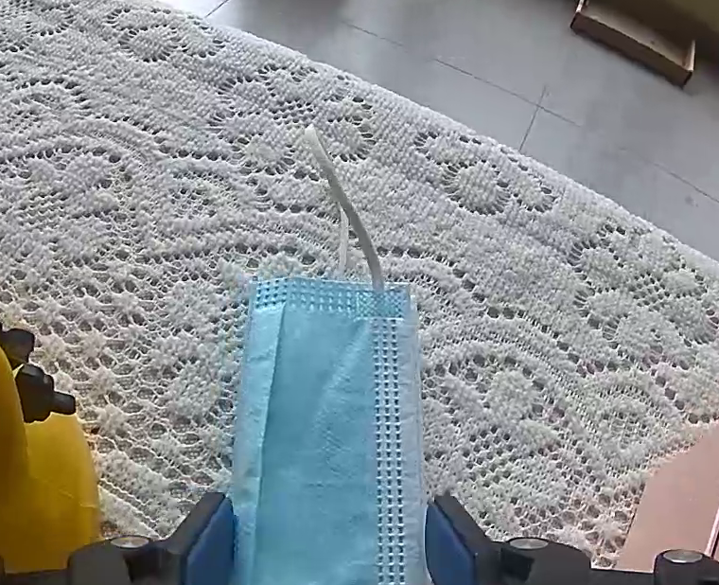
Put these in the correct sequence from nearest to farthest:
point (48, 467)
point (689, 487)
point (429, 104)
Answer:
1. point (48, 467)
2. point (689, 487)
3. point (429, 104)

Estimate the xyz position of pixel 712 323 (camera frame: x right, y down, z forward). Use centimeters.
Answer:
(13.0, 0.9, 23.6)

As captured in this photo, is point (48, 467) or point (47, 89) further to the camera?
point (47, 89)

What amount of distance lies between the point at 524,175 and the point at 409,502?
140 millimetres

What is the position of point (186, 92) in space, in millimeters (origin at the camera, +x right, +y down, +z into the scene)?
(-64, -77, 255)

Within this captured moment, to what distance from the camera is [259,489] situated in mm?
164

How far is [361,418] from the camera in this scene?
18.1 cm

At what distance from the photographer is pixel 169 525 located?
164mm

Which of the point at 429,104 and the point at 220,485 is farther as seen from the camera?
the point at 429,104

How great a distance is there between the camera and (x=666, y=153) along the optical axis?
4.062ft

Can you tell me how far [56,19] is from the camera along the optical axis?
272 millimetres

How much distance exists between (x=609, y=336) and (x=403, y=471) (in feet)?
0.307

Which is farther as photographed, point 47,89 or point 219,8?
point 219,8

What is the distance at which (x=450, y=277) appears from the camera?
22.5 centimetres

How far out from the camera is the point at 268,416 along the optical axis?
176 millimetres

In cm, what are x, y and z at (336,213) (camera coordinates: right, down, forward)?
(-0.8, -2.6, 23.3)

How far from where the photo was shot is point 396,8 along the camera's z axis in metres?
1.339

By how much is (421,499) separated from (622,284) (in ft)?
0.378

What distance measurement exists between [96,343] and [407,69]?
1.124 meters

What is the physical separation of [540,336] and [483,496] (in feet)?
0.194

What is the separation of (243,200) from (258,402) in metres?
0.079

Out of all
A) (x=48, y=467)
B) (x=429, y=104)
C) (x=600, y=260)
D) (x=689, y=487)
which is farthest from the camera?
(x=429, y=104)

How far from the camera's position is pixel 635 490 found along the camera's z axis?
194 mm
